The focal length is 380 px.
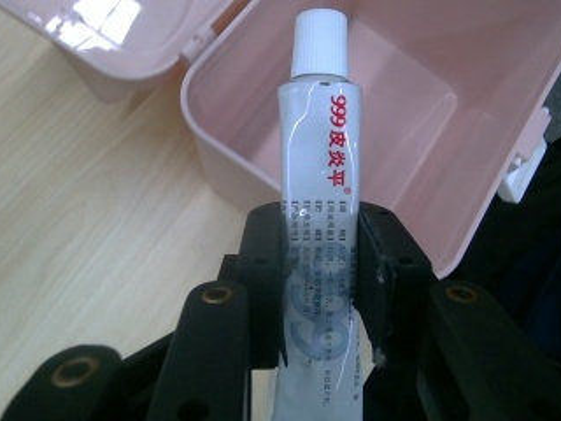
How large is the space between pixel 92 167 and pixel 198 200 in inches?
3.28

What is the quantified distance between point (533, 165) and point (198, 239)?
0.227m

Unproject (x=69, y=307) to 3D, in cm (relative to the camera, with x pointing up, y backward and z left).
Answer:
(-6.9, -26.9, 15.0)

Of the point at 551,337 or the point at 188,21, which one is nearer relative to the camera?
the point at 188,21

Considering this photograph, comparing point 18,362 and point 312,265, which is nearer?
point 312,265

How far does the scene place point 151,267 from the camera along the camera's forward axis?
28.2 cm

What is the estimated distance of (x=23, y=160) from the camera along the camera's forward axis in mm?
280

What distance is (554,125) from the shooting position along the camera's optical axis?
1.168m

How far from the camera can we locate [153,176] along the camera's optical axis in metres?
0.293

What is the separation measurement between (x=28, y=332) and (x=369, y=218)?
0.270 meters

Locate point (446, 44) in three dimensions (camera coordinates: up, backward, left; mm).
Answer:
(139, -316, -139)

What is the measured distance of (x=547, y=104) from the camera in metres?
1.177

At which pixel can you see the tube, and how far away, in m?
(323, 165), 0.097 m

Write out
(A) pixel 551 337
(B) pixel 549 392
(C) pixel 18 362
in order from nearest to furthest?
(B) pixel 549 392
(C) pixel 18 362
(A) pixel 551 337

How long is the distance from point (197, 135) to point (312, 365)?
119 mm

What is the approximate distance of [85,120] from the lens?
0.957 ft

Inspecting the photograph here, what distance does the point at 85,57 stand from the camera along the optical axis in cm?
18.3

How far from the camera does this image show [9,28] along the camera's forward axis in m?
0.292
